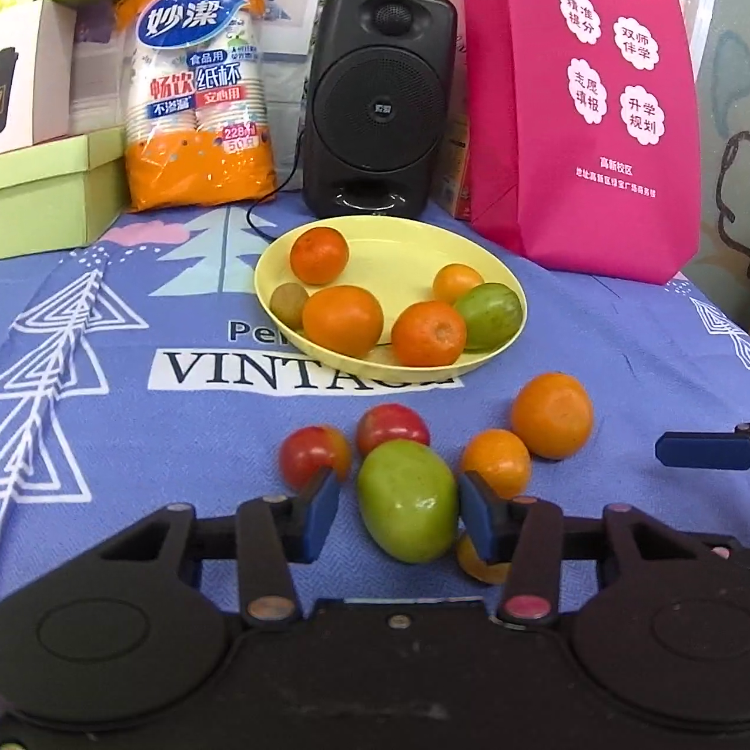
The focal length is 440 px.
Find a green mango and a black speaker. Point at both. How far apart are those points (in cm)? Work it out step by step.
Green mango: pixel (408, 501), depth ≈ 13.7 cm
Black speaker: pixel (379, 98), depth ≈ 32.7 cm
Difference in the image plane ≈ 28.1 cm
Depth difference = 32.7 - 13.7 = 19.0 cm
Distance = sqrt(difference in the image plane^2 + depth difference^2) = sqrt(28.1^2 + 19.0^2) = 33.9 cm
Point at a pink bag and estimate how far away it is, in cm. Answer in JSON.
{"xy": [588, 121], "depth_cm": 35.1}
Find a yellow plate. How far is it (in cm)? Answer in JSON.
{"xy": [408, 248], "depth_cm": 35.7}
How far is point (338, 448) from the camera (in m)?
0.172
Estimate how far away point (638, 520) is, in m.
0.085
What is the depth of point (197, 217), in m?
0.354
